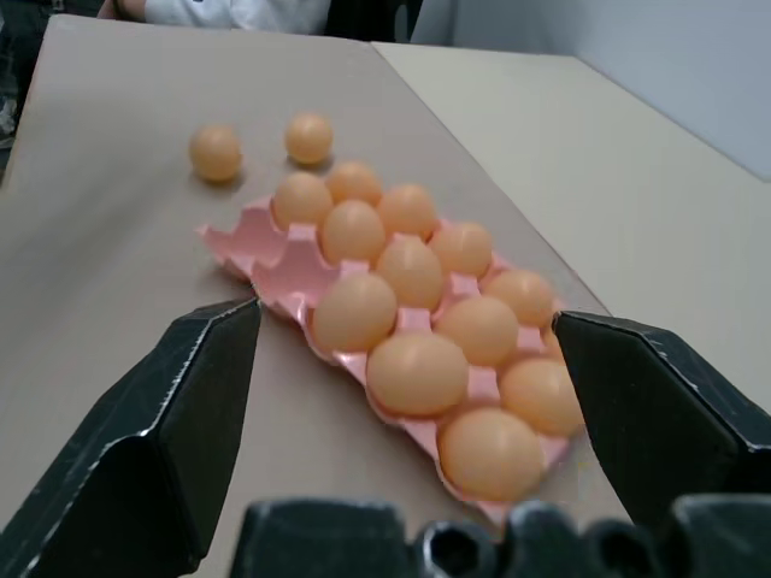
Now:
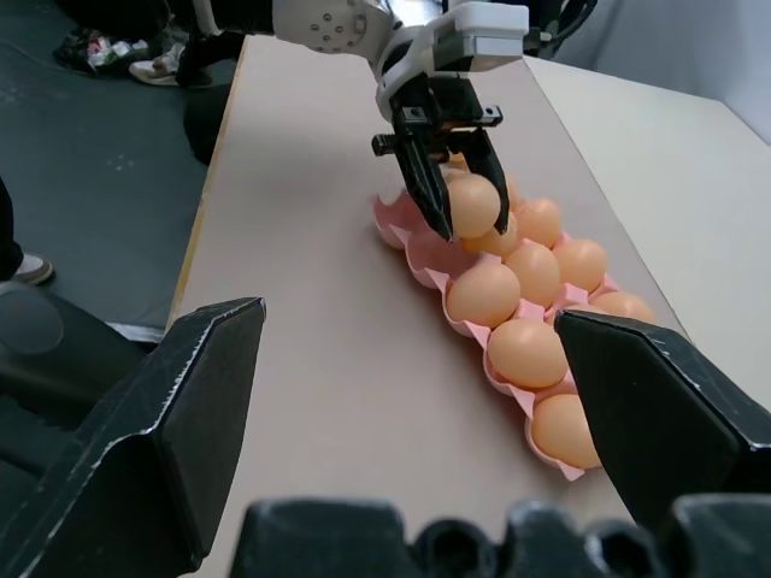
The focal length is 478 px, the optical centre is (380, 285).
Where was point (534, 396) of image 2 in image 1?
[434, 425]
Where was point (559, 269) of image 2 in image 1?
[439, 261]
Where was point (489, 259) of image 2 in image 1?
[353, 269]
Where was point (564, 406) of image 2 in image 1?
[473, 429]
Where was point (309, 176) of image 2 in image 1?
[131, 215]
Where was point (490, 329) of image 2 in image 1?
[367, 354]
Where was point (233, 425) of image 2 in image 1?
on the gripper
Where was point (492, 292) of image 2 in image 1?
[359, 308]
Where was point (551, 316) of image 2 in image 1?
[440, 317]
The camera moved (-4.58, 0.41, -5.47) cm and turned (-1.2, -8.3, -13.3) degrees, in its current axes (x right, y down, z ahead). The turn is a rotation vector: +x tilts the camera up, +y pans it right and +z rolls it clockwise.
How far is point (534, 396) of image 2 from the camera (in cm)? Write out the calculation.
Match in image 1: (434, 425)
Lens distortion: small
With the camera's turn undone = (434, 425) rotated by (1.2, 8.3, 13.3) degrees = (471, 434)
Parallax in x = 471 - 534 = -63 px
Pixels from centre = 471 - 380 = 91 px
Depth = (focal length * move right - pixels from centre * move ahead) / parallax = (478 * (-4.58) - 91 * (-5.47)) / (-63) = (-2189.24 - (-497.77)) / (-63) = -1691.47 / (-63) = 26.8 cm
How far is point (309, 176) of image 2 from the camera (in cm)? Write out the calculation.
Match in image 1: (131, 215)
Lens distortion: small
With the camera's turn undone = (131, 215) rotated by (1.2, 8.3, 13.3) degrees = (234, 164)
Parallax in x = 234 - 309 = -75 px
Pixels from centre = 234 - 380 = -146 px
Depth = (focal length * move right - pixels from centre * move ahead) / parallax = (478 * (-4.58) - (-146) * (-5.47)) / (-75) = (-2189.24 - 798.62) / (-75) = -2987.86 / (-75) = 39.8 cm
